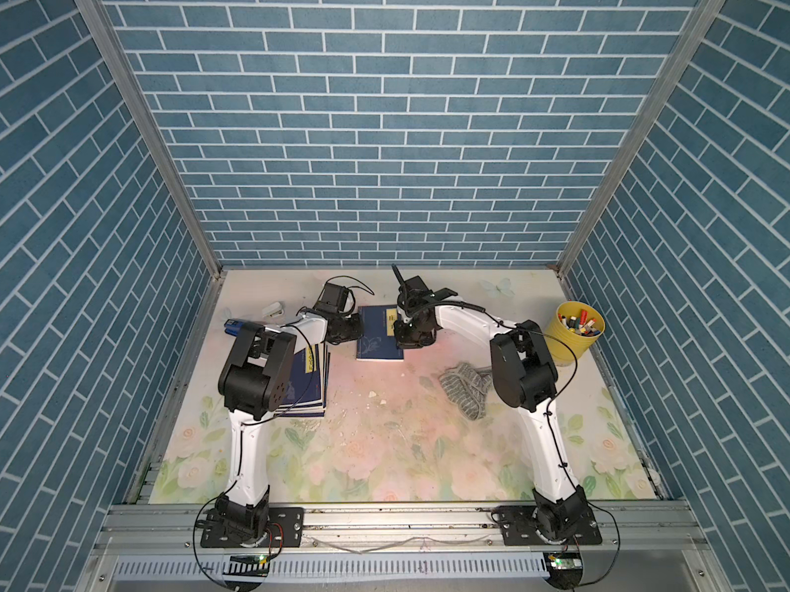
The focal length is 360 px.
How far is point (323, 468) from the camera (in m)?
0.833
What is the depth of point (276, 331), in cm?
61.2
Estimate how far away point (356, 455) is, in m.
0.850
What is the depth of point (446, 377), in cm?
96.0
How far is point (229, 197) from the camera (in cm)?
106.7
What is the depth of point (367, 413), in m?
0.916
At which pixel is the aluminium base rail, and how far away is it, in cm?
(153, 531), 76.4 cm
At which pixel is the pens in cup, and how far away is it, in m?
(580, 325), 0.959 m
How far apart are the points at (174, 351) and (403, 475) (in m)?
0.713
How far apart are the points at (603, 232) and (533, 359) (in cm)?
65.2
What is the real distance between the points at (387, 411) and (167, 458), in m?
0.522
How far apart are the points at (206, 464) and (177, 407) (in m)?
0.192
